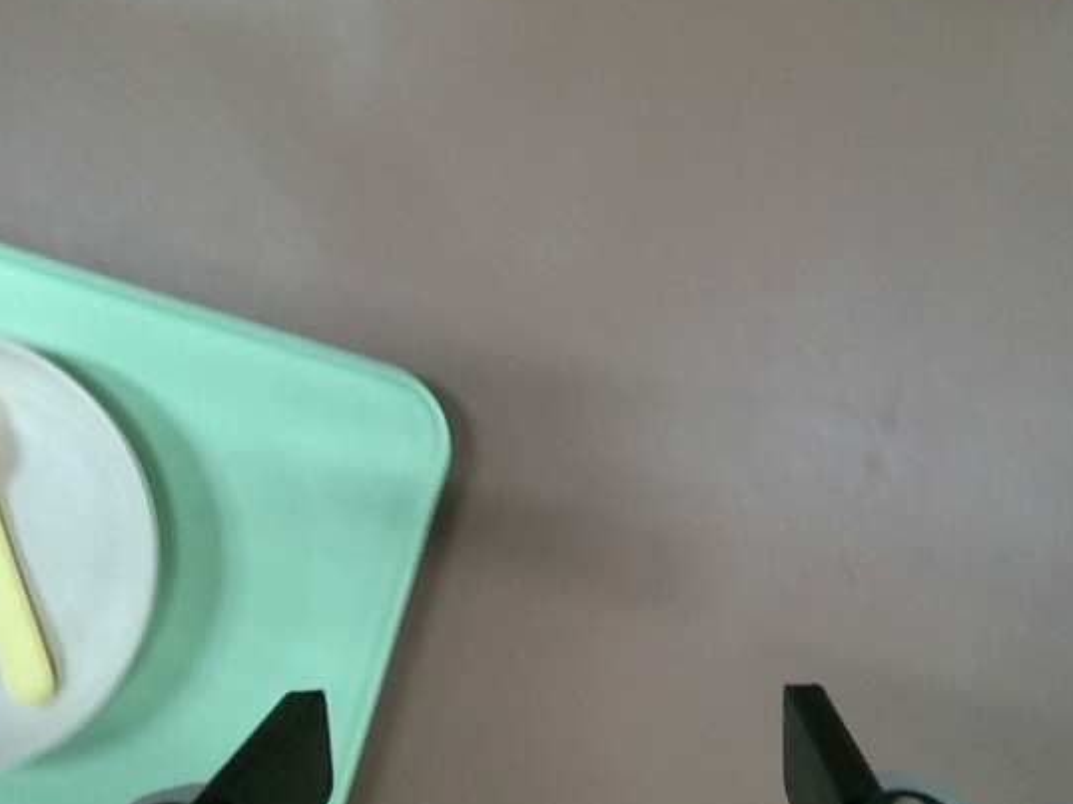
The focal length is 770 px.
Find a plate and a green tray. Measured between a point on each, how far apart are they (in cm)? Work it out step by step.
Plate: at (70, 483), depth ≈ 35.5 cm
Green tray: at (296, 453), depth ≈ 35.4 cm
Difference in the image plane ≈ 10.7 cm
Depth difference = 35.5 - 35.4 = 0.1 cm
Distance = √(difference in the image plane² + depth difference²) = √(10.7² + 0.1²) = 10.7 cm
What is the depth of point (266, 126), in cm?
35.8
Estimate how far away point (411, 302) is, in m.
0.356
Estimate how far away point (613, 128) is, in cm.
35.4
